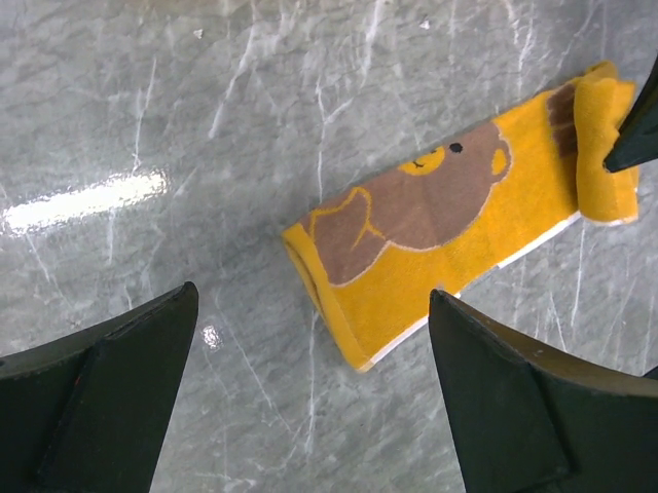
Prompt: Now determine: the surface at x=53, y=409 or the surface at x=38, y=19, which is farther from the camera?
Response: The surface at x=38, y=19.

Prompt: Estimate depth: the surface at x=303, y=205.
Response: 0.295 m.

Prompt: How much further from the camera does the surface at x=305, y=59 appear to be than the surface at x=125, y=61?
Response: 0.041 m.

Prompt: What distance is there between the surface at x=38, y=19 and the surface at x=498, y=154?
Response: 0.339 m.

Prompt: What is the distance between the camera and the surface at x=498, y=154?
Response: 0.348 m.

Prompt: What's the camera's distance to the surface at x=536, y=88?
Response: 0.369 m.

